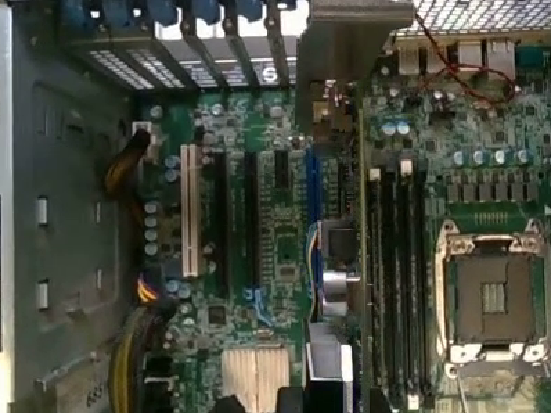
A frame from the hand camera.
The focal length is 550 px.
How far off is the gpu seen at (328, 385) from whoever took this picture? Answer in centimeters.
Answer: Roughly 11.6 centimeters.
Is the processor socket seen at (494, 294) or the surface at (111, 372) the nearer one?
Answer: The surface at (111, 372).
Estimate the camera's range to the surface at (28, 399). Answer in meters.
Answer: Roughly 0.237 meters.
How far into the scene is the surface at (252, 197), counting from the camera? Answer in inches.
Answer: Roughly 14.4 inches.
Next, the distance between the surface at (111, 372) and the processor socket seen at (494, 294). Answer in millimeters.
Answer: Roughly 240 millimeters.
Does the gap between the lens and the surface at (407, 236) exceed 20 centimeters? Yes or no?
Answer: Yes.
